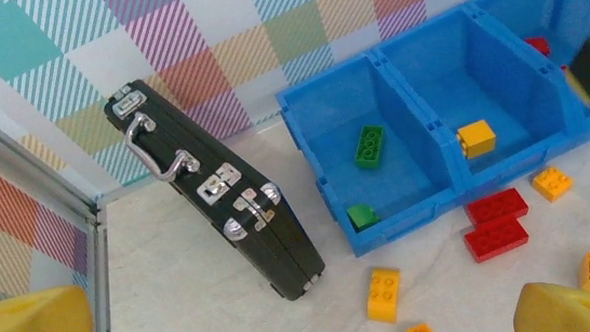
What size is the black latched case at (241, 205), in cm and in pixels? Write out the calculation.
Physical size ≈ 34.1 cm
Opposite edges: (119, 90), (317, 277)
Size in the image = √((317 - 119)² + (277 - 90)²) = 272 px
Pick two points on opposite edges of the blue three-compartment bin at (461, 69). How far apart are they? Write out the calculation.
Physical size ≈ 24.8 cm
Opposite edges: (436, 17), (515, 177)
Size in the image = √((515 - 436)² + (177 - 17)²) = 178 px
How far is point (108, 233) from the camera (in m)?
0.695
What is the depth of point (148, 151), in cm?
46.6
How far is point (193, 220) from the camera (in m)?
0.660
